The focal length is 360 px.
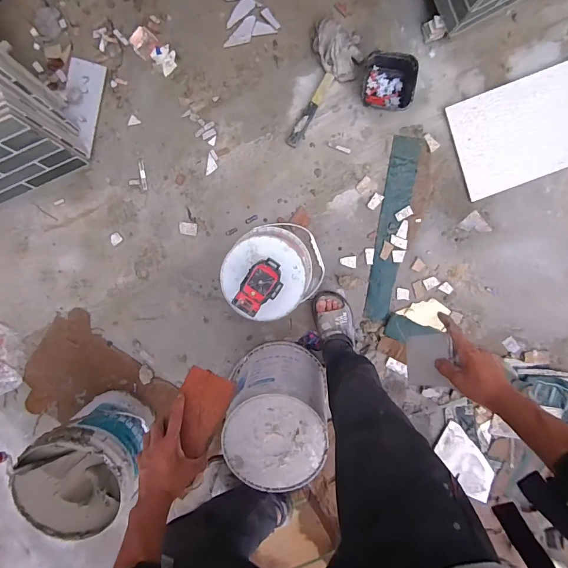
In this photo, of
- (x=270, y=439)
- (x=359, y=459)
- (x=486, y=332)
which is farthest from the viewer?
(x=486, y=332)

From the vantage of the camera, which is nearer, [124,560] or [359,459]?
[124,560]

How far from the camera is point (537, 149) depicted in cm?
111.3

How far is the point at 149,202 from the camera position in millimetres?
1190

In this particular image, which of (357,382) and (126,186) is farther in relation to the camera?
(126,186)

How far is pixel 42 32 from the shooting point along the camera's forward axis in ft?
3.76

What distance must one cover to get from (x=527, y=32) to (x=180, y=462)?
1.45m

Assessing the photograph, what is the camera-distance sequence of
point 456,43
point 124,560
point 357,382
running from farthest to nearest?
point 456,43 → point 357,382 → point 124,560

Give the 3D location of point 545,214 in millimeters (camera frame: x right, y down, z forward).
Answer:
(845, -226, 1176)

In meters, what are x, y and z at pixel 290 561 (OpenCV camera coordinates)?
(0.024, 0.966, 1.266)

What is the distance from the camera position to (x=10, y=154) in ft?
3.31

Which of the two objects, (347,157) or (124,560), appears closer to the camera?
(124,560)

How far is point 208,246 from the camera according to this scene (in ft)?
3.97

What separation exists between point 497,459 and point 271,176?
123.8 cm

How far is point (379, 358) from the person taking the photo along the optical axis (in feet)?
4.12

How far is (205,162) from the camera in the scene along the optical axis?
3.810ft

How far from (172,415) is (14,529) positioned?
1.44 m

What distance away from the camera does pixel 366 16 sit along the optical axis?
1.11 meters

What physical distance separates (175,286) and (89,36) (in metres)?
0.82

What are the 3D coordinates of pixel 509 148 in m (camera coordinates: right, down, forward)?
(0.700, -0.419, 1.127)

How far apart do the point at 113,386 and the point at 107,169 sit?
2.425ft

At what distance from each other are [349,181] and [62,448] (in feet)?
3.72

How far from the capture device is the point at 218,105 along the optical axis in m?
1.14
